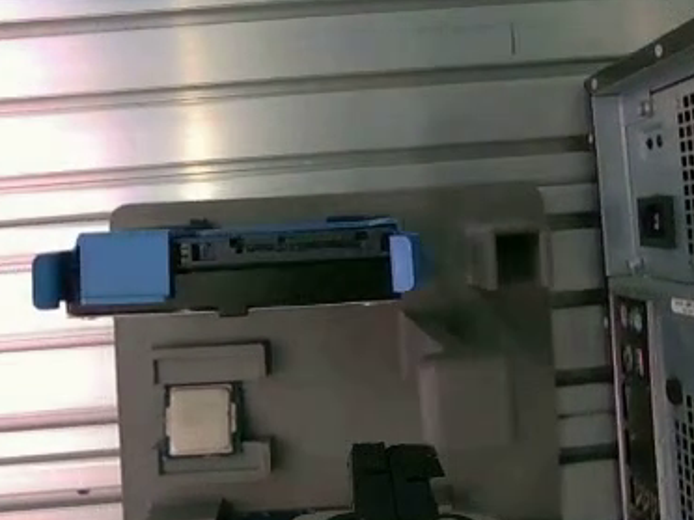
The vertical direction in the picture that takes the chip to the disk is up.
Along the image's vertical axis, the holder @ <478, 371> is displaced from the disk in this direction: down.
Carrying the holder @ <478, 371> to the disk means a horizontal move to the left in the frame.
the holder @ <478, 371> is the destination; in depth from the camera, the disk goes farther
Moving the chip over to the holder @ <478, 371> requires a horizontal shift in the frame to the right.
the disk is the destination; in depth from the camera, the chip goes closer
